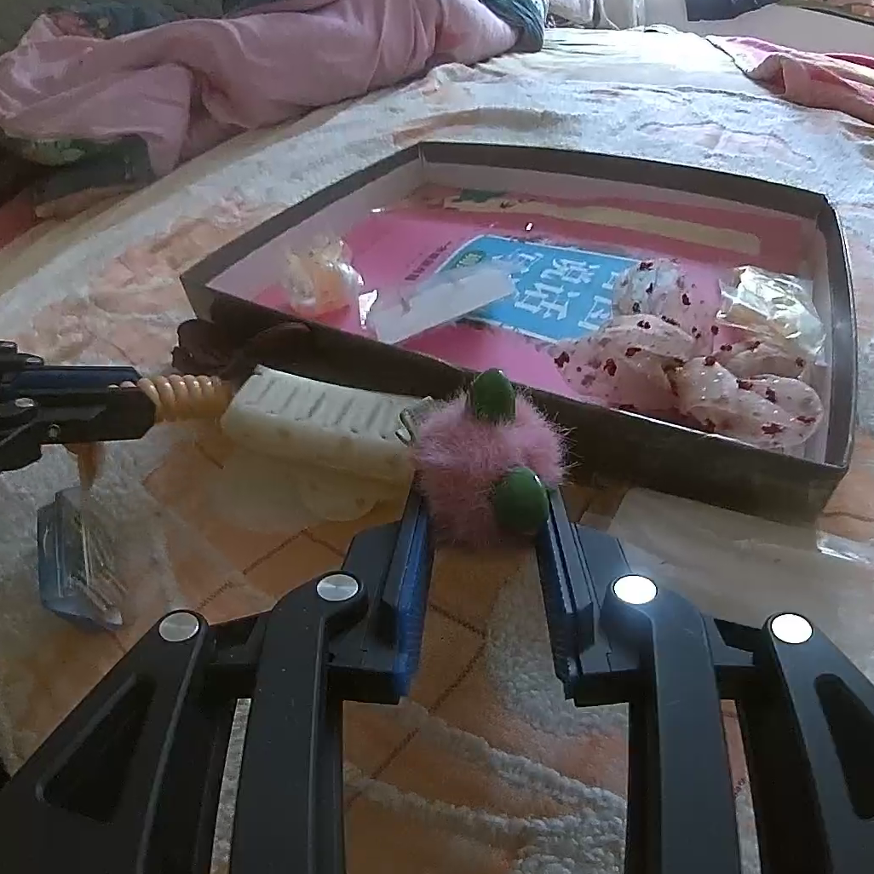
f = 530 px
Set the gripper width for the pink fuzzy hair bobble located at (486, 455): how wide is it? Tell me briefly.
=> 1.3 inches, roughly.
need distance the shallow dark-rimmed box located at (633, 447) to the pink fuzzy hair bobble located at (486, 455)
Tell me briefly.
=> ~2.1 inches
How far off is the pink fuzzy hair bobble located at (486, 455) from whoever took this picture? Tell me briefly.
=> 4.2 inches, roughly.
